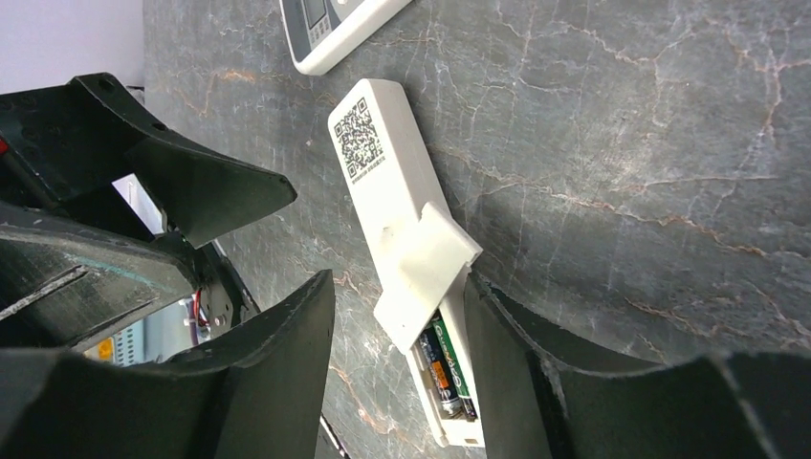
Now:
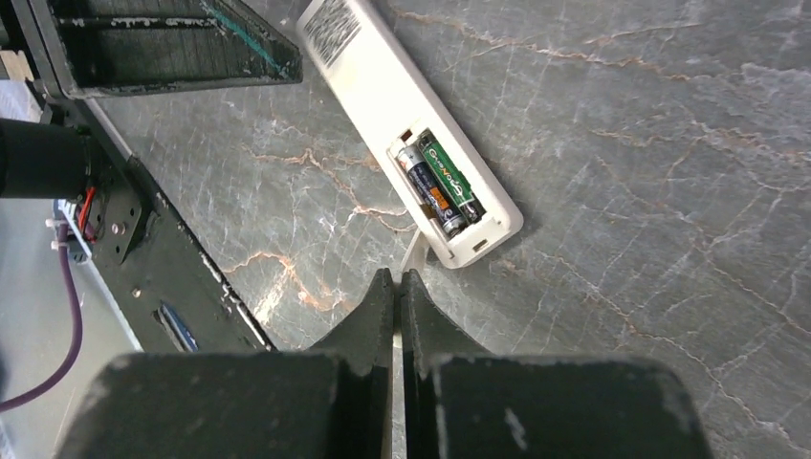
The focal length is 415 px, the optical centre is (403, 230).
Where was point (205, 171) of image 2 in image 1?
[272, 277]
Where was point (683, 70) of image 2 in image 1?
[754, 238]
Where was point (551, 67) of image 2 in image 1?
[572, 217]
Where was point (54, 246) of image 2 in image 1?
[186, 323]
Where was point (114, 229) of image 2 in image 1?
[216, 322]
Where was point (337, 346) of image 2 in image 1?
on the gripper
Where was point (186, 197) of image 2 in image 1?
[263, 297]
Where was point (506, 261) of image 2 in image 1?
hidden
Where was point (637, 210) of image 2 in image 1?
hidden
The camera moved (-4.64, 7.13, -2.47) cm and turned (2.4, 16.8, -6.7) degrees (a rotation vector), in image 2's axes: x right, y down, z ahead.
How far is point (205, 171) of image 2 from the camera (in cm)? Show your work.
Same point in image 1: (272, 277)
Lens distortion: small
Without the rotation = (272, 277) rotated by (-2.4, -16.8, 6.7) degrees = (112, 277)
Shift in y = 277 − 171 = 106 px
Pixels from centre = 277 − 230 = 47 px
Depth = (focal length × move down − pixels from centre × move ahead) ÷ shift = (415 × 7.13 − 47 × (-2.47)) ÷ 106 = (2958.95 − (-116.09)) ÷ 106 = 3075.04 ÷ 106 = 29.0 cm
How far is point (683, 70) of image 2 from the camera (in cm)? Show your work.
Same point in image 1: (754, 238)
Lens distortion: small
Without the rotation = (754, 238) rotated by (-2.4, -16.8, 6.7) degrees = (580, 281)
Shift in y = 281 − 70 = 211 px
Pixels from centre = 281 − 230 = 51 px
Depth = (focal length × move down − pixels from centre × move ahead) ÷ shift = (415 × 7.13 − 51 × (-2.47)) ÷ 211 = (2958.95 − (-125.97)) ÷ 211 = 3084.92 ÷ 211 = 14.6 cm
